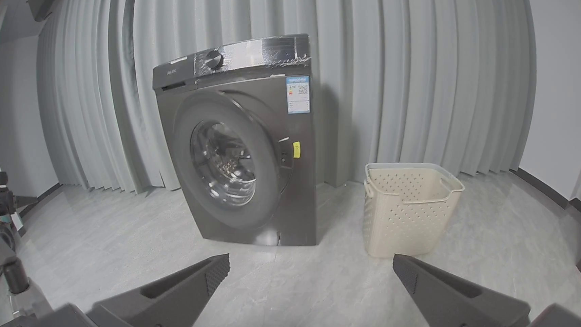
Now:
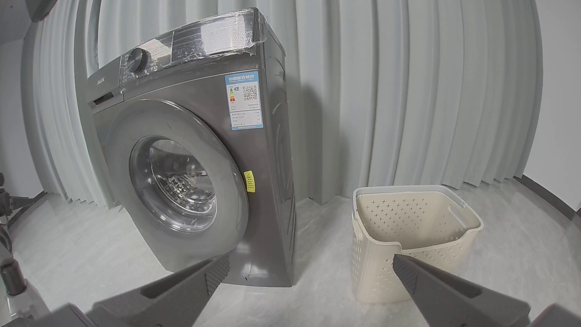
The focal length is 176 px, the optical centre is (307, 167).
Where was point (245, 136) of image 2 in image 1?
[296, 118]
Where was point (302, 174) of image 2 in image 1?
[320, 160]
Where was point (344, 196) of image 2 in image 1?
[355, 181]
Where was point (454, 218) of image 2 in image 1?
[444, 188]
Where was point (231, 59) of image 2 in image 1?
[290, 67]
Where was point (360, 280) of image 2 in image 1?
[372, 233]
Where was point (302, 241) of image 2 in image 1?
[321, 214]
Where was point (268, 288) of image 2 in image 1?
[296, 247]
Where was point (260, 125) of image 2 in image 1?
[308, 111]
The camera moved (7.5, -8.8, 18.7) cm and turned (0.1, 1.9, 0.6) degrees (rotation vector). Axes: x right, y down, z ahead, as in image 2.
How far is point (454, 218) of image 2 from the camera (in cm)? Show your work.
In image 1: (444, 188)
Lens distortion: too large to triangulate
Depth by eye: about 48.6 cm
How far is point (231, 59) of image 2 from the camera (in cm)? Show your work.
In image 1: (290, 67)
Lens distortion: too large to triangulate
Depth by eye: about 28.4 cm
